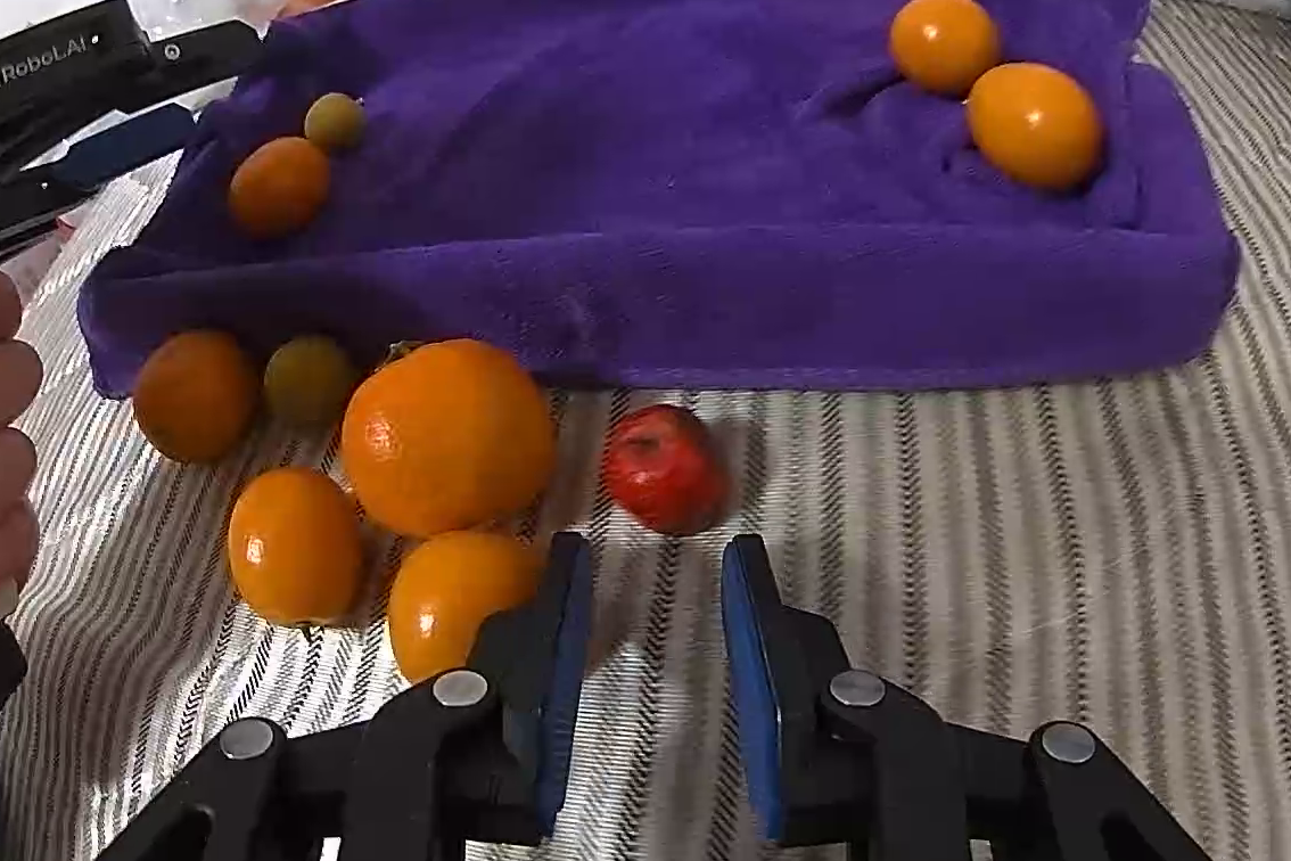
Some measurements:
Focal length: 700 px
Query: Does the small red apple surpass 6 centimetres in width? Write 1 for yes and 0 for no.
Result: 0
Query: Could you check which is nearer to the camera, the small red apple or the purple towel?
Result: the small red apple
